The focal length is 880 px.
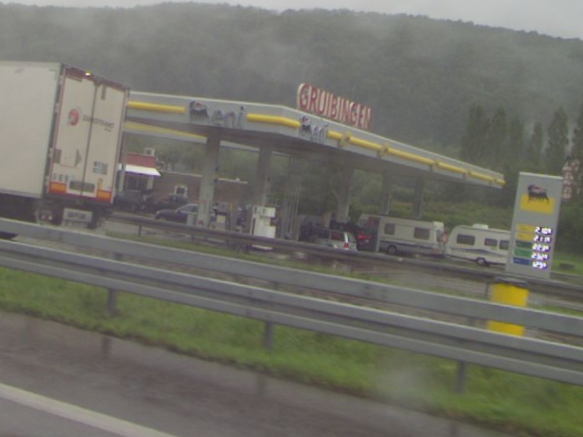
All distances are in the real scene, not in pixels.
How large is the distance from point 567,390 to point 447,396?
1.14m

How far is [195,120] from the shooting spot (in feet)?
118

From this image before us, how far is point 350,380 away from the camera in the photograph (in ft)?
26.5

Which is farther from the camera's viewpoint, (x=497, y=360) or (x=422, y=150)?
(x=422, y=150)

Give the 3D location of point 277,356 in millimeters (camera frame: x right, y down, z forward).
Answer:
(-156, 1310, 8733)

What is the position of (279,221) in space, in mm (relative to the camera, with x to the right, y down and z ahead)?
(-691, 134, 43991)

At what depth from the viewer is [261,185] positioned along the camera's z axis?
44279 mm

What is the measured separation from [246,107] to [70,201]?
1619 centimetres

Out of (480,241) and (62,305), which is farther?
(480,241)

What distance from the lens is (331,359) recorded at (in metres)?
8.81

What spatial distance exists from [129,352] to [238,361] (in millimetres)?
1140

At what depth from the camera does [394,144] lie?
45834 mm

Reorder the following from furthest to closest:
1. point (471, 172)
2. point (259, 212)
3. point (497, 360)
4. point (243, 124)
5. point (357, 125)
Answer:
point (471, 172), point (357, 125), point (259, 212), point (243, 124), point (497, 360)

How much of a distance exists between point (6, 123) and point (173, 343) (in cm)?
1227

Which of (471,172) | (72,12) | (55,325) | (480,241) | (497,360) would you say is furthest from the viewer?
(480,241)

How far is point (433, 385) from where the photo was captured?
8358 millimetres

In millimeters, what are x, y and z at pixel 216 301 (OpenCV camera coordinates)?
(-780, 821, 9025)

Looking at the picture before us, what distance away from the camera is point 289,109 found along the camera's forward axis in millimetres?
34496

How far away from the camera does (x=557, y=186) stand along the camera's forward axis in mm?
44538

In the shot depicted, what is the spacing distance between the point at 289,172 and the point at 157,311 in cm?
3778

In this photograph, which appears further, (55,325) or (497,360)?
(55,325)

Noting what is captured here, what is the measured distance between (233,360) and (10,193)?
12347 mm

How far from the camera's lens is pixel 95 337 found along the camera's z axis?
9.02 metres
